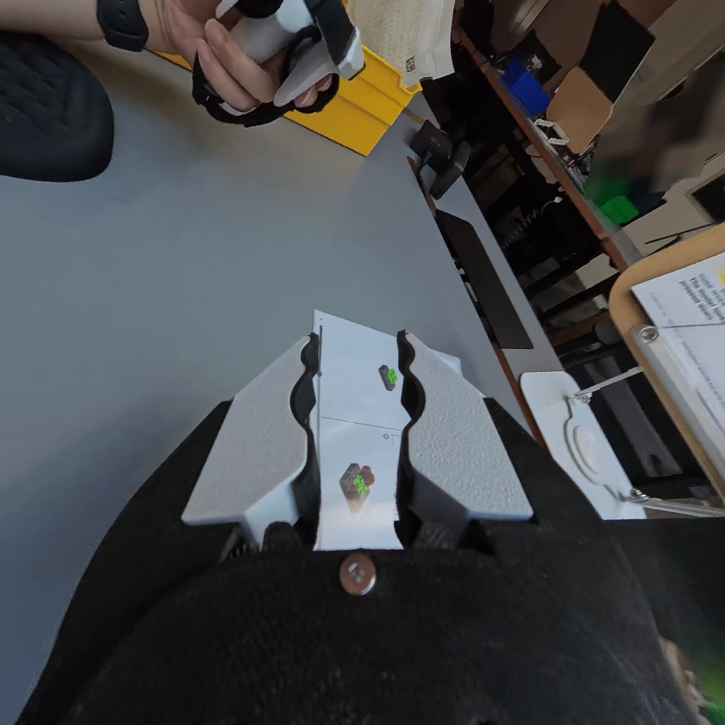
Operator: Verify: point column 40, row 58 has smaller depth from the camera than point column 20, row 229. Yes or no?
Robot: No.
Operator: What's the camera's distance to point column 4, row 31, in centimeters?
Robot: 19.4
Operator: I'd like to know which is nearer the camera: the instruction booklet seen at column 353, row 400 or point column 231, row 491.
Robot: point column 231, row 491
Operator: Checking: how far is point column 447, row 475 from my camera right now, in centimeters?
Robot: 7.1
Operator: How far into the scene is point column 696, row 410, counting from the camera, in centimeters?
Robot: 25.2
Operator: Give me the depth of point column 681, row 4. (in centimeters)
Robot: 319.1
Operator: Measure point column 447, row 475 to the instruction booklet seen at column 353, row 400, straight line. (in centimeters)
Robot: 17.4
